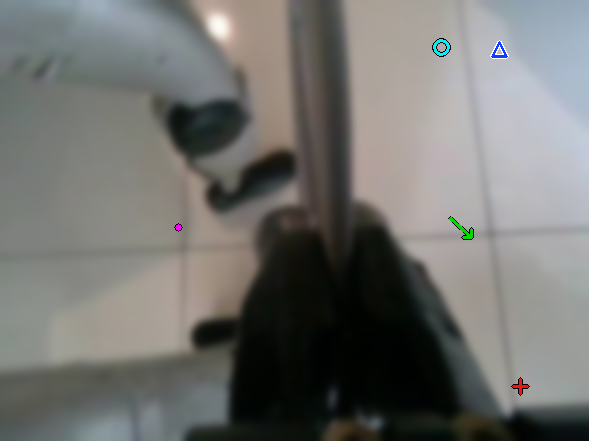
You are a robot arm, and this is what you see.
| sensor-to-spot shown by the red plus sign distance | 57 cm |
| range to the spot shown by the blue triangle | 66 cm |
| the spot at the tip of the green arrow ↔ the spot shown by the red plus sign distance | 24 cm |
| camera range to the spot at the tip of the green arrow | 62 cm |
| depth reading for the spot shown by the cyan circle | 68 cm |
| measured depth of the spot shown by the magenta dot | 69 cm |
